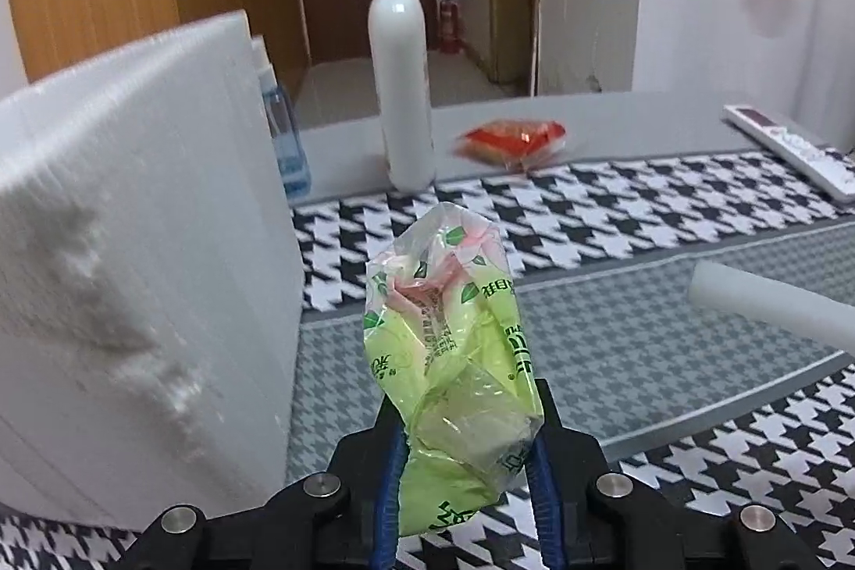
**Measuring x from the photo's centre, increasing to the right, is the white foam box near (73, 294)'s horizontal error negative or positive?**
negative

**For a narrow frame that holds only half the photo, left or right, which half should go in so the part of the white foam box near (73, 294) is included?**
left

